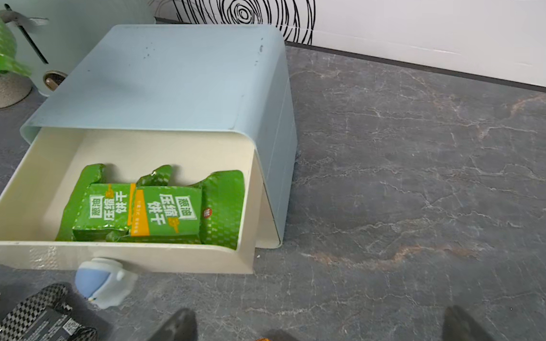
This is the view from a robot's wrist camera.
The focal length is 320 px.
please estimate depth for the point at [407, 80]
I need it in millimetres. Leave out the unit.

462

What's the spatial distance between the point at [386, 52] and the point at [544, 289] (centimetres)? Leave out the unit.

39.5

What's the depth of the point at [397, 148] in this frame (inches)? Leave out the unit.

15.5

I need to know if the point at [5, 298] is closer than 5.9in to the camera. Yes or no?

no

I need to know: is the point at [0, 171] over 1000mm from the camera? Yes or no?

no

